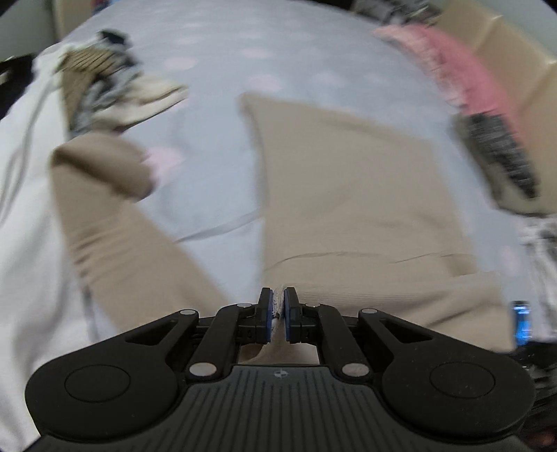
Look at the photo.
What's the range from the camera to the spot at pixel (117, 197)?
Answer: 0.230 m.
What's the depth to the spot at pixel (329, 269)?
Answer: 0.260 m.
The spot at pixel (319, 251) and the spot at pixel (224, 35): which of them is farther from the lens?
Answer: The spot at pixel (224, 35).
Could you estimate how far the spot at pixel (175, 89) is from the camera?
Answer: 0.342 m.
Does the spot at pixel (141, 262) appear closer to the camera than the spot at pixel (288, 245) in this picture?
Answer: Yes.
distance the spot at pixel (175, 89) and the spot at pixel (329, 269)
Answer: 0.350 m.
